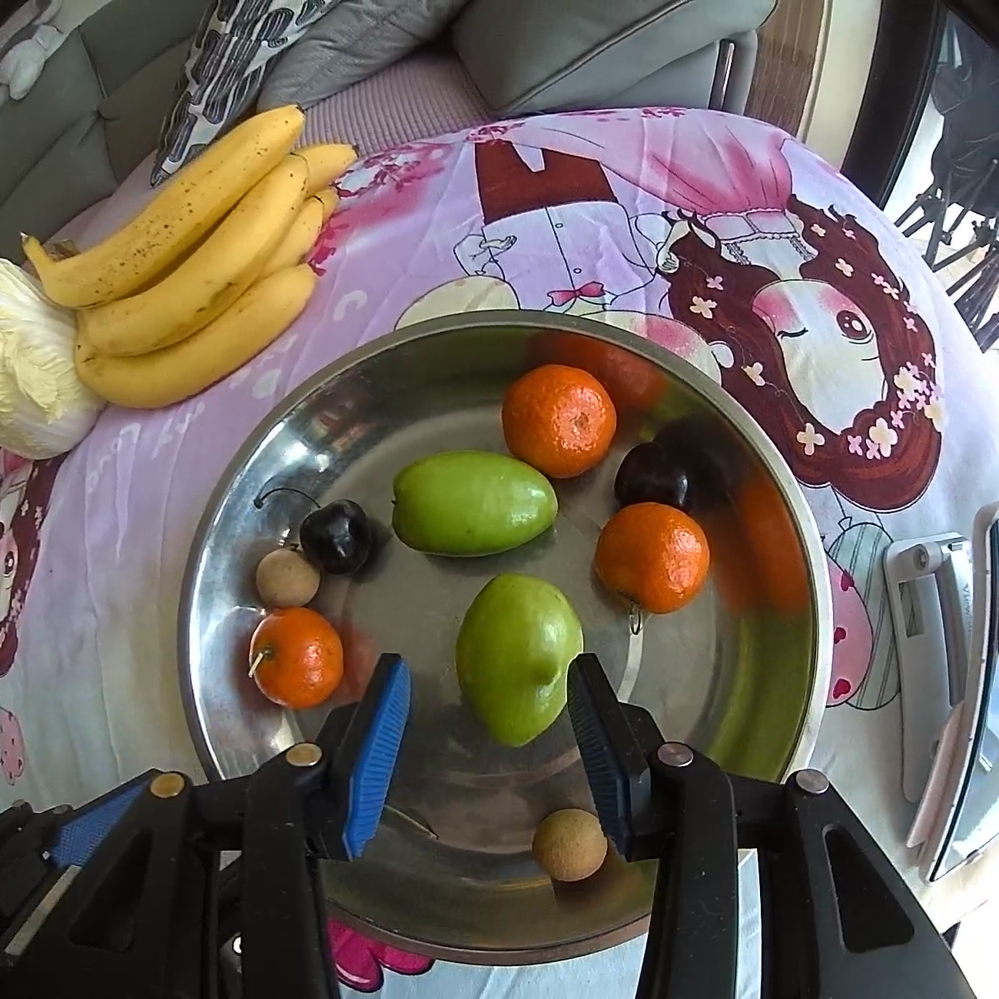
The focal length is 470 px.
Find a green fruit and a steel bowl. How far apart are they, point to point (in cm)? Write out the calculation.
Green fruit: pixel (519, 636), depth ≈ 13.4 cm
Steel bowl: pixel (733, 671), depth ≈ 14.6 cm
Difference in the image plane ≈ 8.0 cm
Depth difference = 14.6 − 13.4 = 1.2 cm
Total distance = √(difference in the image plane² + depth difference²) = √(8.0² + 1.2²) = 8.1 cm
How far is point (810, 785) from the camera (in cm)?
6.2
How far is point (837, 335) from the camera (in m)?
0.163
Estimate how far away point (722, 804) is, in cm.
6.2
